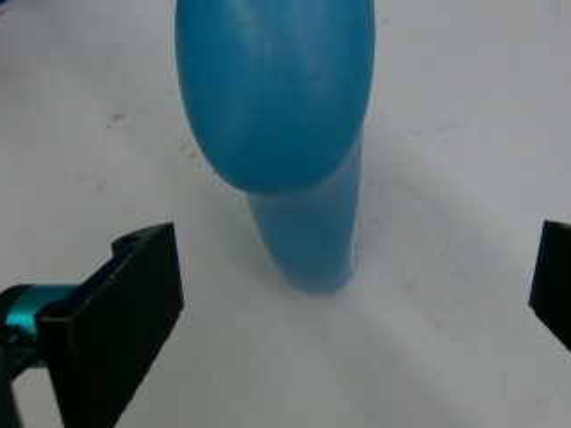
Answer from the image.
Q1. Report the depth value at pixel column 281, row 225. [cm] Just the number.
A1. 13.9

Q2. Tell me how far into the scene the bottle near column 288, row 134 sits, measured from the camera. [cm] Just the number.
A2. 9.1

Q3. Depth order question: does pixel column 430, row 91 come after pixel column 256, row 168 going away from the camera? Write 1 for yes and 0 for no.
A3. 1

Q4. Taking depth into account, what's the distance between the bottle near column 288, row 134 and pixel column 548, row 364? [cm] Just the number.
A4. 20.1

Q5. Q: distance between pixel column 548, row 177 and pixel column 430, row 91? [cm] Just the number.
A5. 9.8

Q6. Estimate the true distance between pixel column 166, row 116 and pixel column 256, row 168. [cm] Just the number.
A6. 22.5

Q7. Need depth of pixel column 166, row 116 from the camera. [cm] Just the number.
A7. 29.7

